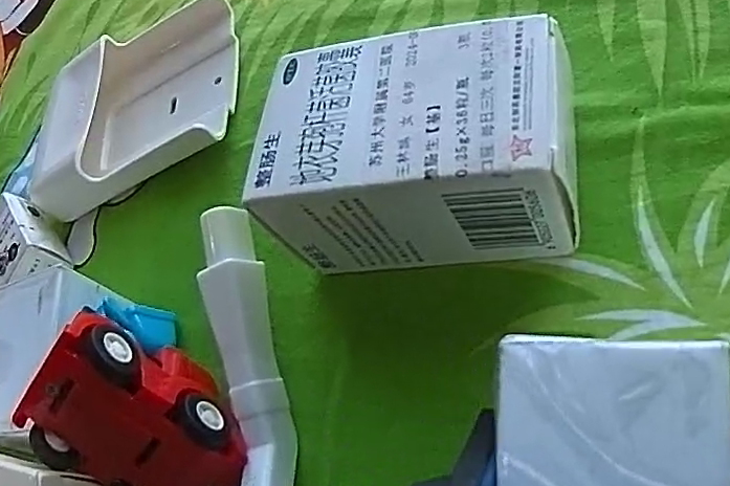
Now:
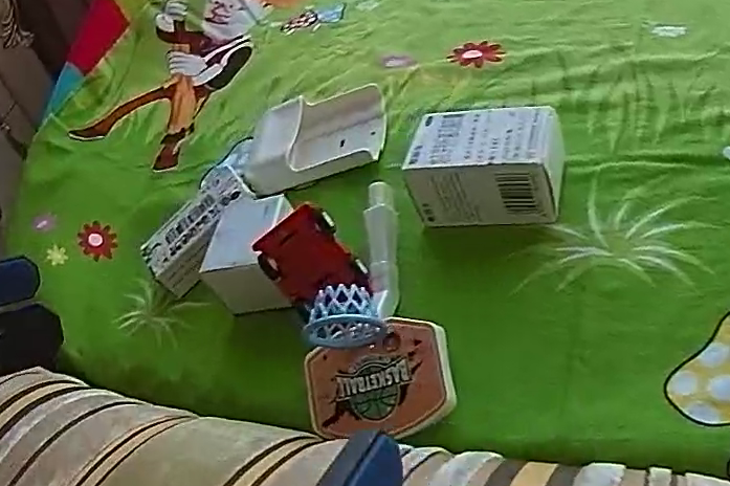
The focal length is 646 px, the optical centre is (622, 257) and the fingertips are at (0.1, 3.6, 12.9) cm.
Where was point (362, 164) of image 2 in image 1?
[201, 149]
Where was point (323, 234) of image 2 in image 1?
[121, 375]
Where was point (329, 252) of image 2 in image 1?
[141, 408]
